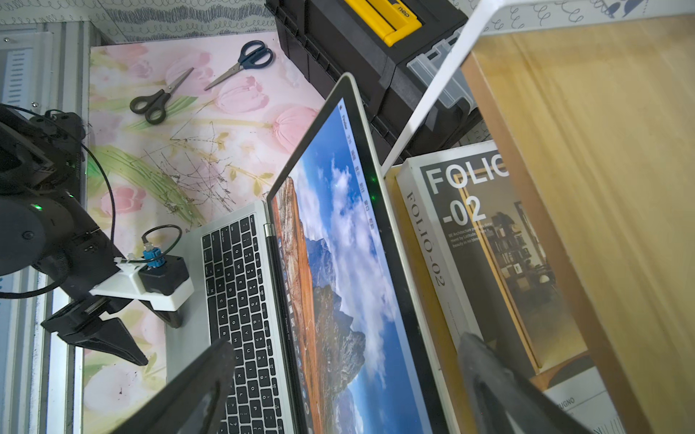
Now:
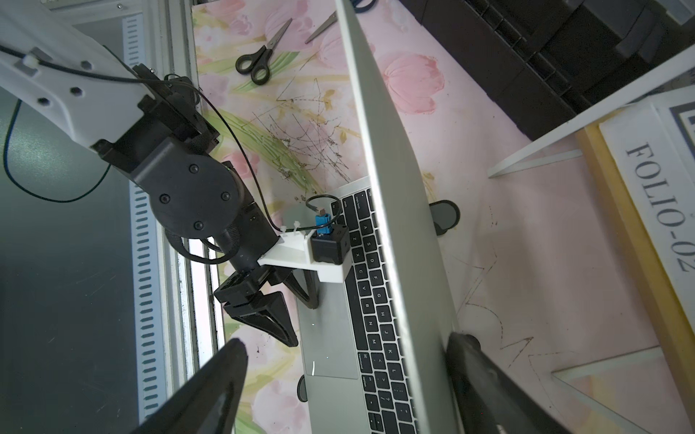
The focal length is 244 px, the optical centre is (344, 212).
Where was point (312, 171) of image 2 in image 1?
[200, 206]
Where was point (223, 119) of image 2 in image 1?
[111, 154]
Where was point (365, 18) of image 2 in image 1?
[262, 73]
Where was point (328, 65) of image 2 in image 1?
[224, 111]
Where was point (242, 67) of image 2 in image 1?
[137, 107]
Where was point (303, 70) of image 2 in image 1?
[200, 113]
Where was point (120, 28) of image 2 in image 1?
[4, 60]
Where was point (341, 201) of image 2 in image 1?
[210, 235]
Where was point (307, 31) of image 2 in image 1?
[207, 80]
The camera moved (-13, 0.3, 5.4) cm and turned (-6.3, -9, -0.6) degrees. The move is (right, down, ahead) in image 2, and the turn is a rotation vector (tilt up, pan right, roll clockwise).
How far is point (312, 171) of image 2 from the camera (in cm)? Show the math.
In image 1: (200, 206)
Lens distortion: small
With the camera's turn undone = (200, 206) rotated by (6.3, 9, 0.6) degrees = (247, 179)
Disparity in x = 247 − 312 = -65 px
Pixels from centre = 247 − 344 = -97 px
Depth = (focal length × move right − pixels from centre × move ahead) / disparity = (244 × (-13) − (-97) × 5.4) / (-65) = (-3172 − (-523.8)) / (-65) = -2648.2 / (-65) = 40.7 cm
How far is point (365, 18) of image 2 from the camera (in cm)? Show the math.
In image 1: (262, 73)
Lens distortion: small, but non-square pixels can throw off triangulation
Depth by eye ≈ 45.0 cm
